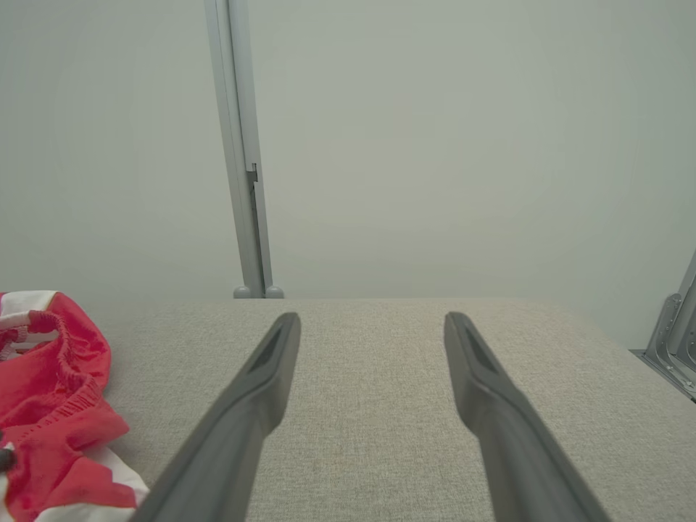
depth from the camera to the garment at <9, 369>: 248 millimetres
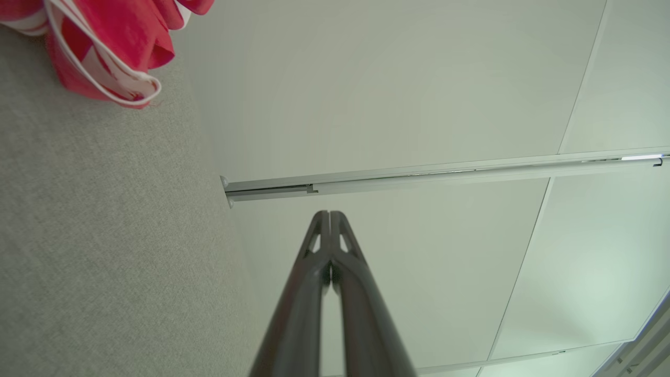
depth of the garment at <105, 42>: 119 millimetres
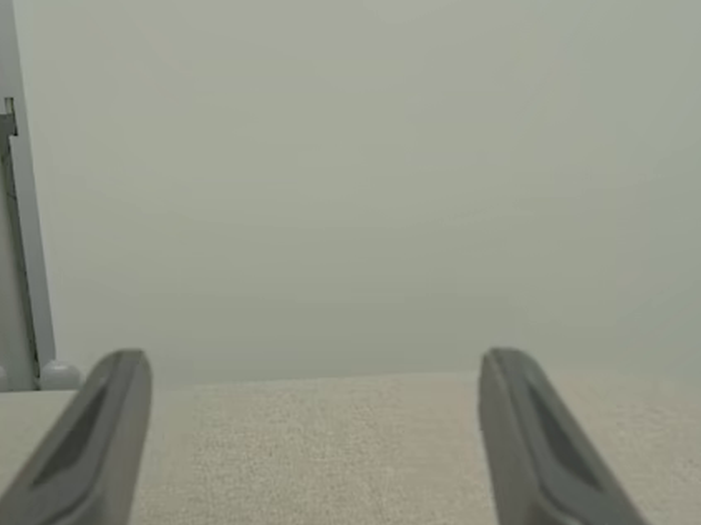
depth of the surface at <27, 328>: 812 millimetres
